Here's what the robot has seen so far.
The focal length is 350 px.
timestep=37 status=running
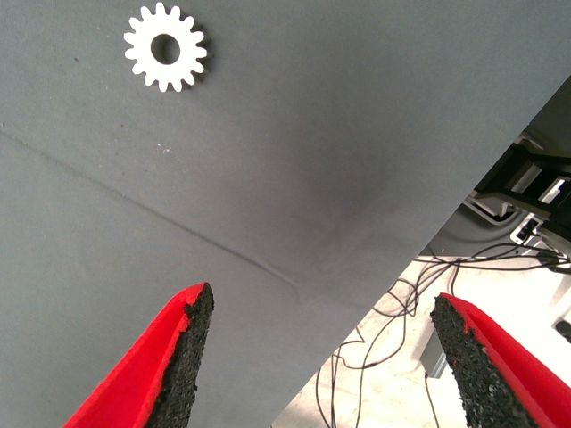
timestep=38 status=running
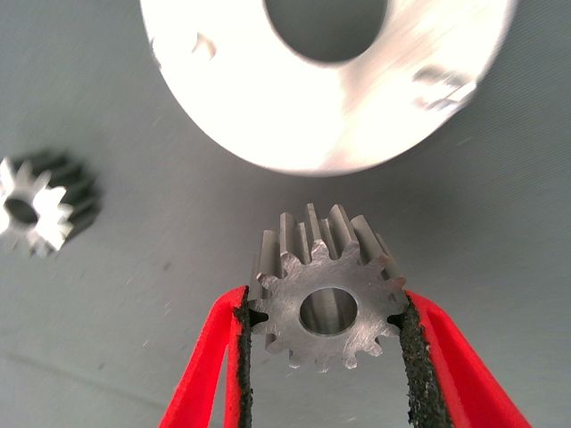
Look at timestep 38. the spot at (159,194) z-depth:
16.2 centimeters
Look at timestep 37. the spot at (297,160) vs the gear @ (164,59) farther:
the spot at (297,160)
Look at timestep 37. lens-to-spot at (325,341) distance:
28.6 centimeters
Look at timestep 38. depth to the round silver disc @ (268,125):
14.3 centimeters
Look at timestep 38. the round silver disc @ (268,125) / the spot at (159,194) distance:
6.2 centimeters
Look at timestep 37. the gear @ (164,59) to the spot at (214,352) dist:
21.7 centimeters
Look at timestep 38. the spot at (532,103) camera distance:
14.4 centimeters
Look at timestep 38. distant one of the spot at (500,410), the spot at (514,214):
the spot at (514,214)
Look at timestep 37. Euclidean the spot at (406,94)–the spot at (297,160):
8.1 centimeters
